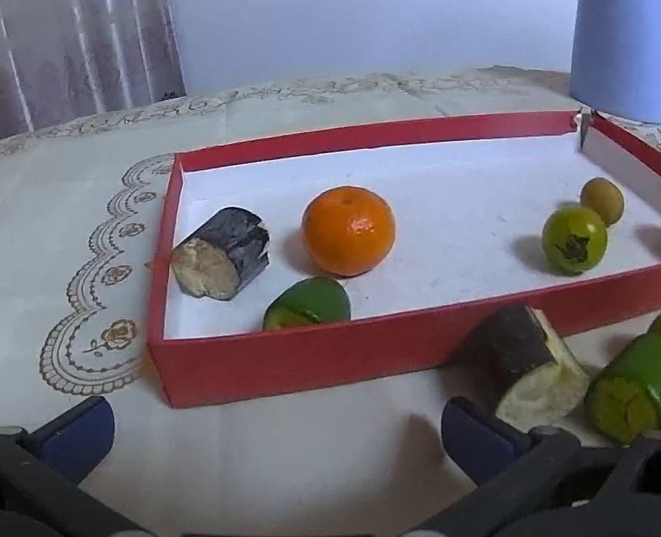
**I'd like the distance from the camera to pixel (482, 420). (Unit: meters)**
The range from the camera to pixel (482, 420) is 0.115 m.

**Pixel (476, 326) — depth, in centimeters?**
The range from the camera to pixel (476, 326) is 17.0 cm.

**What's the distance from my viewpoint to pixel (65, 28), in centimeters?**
Relative to the camera, pixel (65, 28) sits at a depth of 87.5 cm.

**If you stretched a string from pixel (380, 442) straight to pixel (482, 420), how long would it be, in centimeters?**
Measured point to point, pixel (380, 442) and pixel (482, 420) are 5.2 cm apart.

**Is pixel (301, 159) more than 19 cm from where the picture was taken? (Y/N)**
Y.

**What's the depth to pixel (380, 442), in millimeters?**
The depth of pixel (380, 442) is 158 mm.

